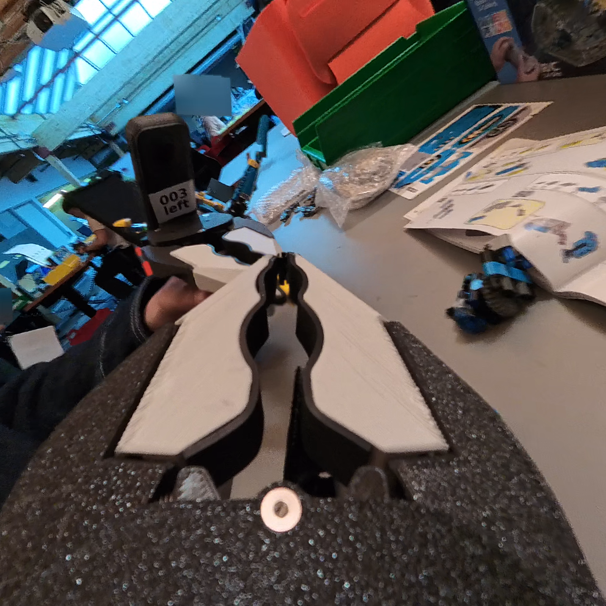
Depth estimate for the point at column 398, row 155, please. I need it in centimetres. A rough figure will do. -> 40
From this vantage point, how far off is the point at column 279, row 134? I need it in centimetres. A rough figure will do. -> 143
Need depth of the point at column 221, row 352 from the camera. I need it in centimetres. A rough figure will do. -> 8
